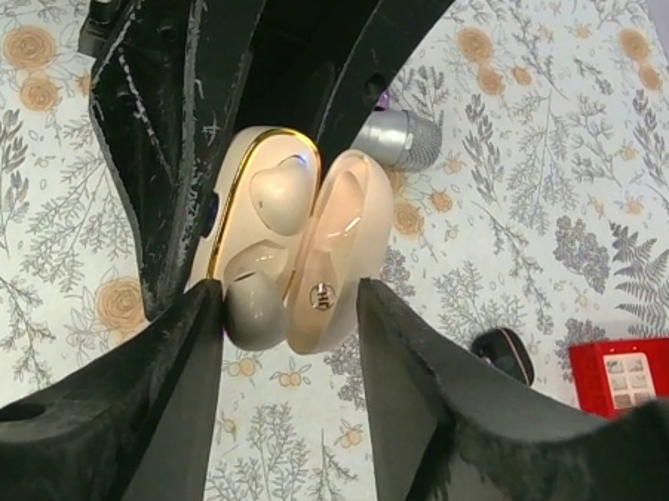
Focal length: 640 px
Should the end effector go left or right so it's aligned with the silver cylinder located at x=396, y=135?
Right for the silver cylinder located at x=396, y=135.
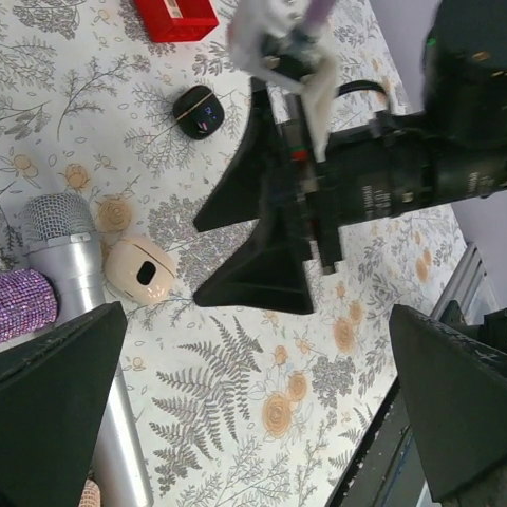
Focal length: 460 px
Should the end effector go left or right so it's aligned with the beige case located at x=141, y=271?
Left for the beige case located at x=141, y=271.
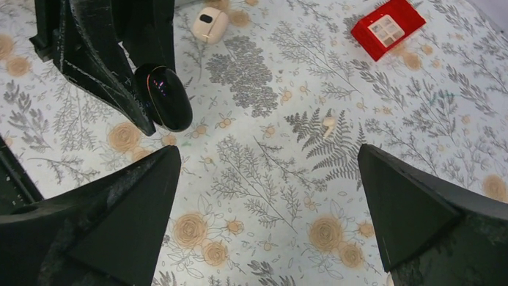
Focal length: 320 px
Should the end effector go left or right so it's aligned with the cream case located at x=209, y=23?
Left for the cream case located at x=209, y=23.
